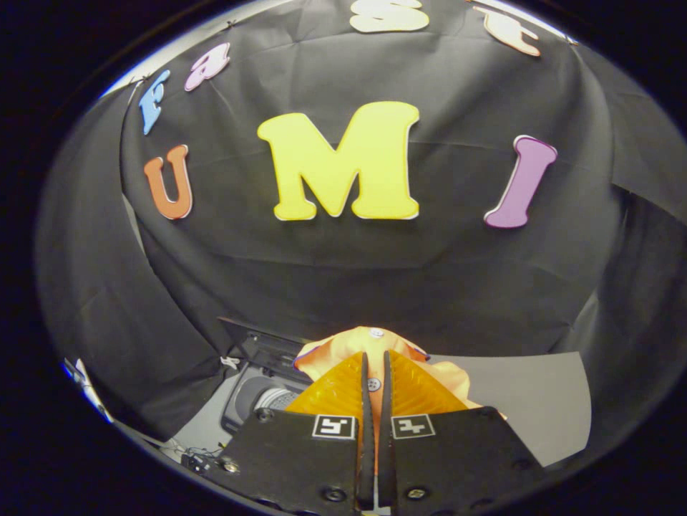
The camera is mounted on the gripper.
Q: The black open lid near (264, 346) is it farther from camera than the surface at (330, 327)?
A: no
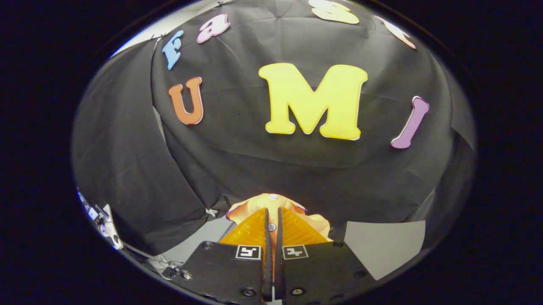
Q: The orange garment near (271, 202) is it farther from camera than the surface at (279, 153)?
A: no
